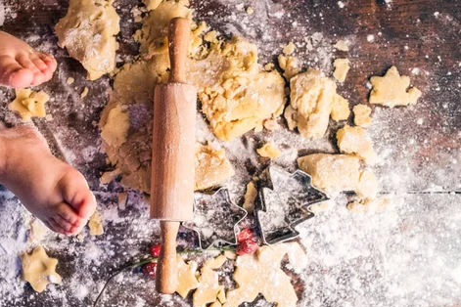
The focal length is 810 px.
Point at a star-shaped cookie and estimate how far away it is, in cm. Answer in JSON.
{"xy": [392, 90], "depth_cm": 82.6}
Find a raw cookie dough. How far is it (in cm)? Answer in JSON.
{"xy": [339, 174], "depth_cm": 81.6}
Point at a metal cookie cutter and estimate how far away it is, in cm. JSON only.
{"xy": [285, 204], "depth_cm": 82.8}
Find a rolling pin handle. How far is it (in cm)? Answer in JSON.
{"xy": [167, 258], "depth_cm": 78.7}
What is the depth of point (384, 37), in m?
0.833
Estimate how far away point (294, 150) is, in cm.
83.5
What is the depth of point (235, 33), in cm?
83.6
